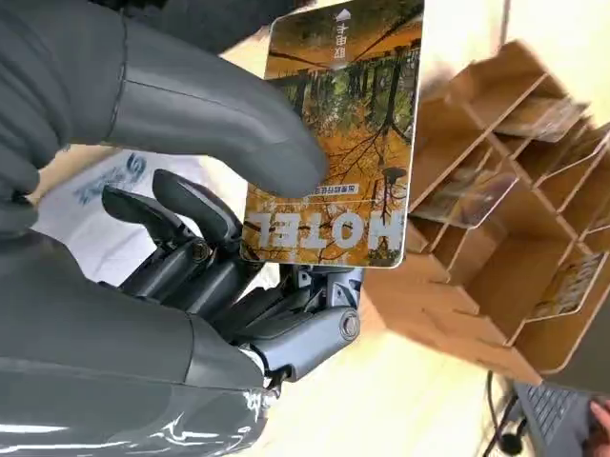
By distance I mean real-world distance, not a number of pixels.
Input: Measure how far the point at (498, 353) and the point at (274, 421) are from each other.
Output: 16.2 cm
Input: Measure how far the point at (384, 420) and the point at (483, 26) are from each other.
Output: 38.6 cm
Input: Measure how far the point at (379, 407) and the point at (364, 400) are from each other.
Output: 2.1 cm
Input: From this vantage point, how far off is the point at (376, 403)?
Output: 35.3 cm
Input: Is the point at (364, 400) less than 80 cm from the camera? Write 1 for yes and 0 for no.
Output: 1
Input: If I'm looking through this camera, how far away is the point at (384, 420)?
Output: 35.9 cm
